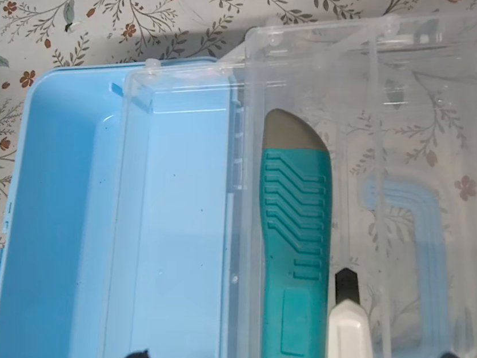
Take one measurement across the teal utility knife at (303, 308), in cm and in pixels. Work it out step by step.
Real size ≈ 2.7 cm
Edge pixels: (264, 308), (326, 308)
Size in the image = 326 − 264 = 62 px
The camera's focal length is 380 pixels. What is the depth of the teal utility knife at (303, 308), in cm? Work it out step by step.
Distance from the camera = focal length × real size ÷ size in the image = 380 × 2.7 ÷ 62 = 16.5 cm
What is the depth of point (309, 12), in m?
0.332
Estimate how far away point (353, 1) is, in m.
0.328
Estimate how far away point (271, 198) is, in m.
0.175
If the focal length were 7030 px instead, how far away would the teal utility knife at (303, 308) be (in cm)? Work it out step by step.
Distance from the camera = focal length × real size ÷ size in the image = 7030 × 2.7 ÷ 62 = 306.1 cm
